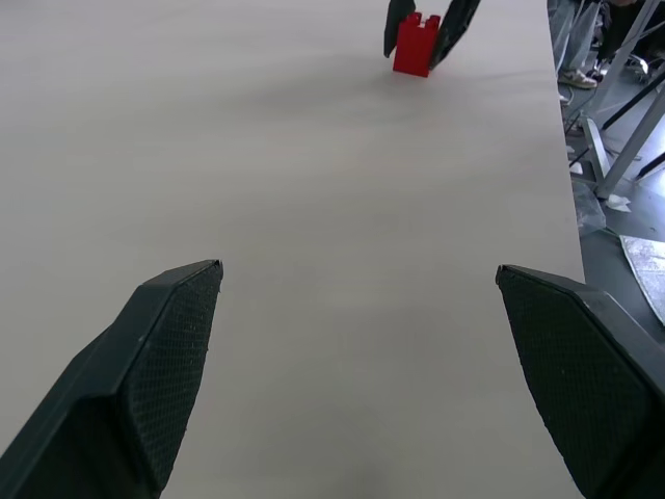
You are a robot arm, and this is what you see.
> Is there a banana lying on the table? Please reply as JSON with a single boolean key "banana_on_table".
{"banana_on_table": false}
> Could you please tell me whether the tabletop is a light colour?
Yes, the tabletop is a light, whitish colour.
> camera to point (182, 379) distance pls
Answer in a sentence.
From the lens, point (182, 379) is about 0.075 meters away.
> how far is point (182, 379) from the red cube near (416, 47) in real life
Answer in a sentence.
Measured in 3D, the distance from the red cube near (416, 47) to point (182, 379) is 0.318 meters.
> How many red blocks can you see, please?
One red block.
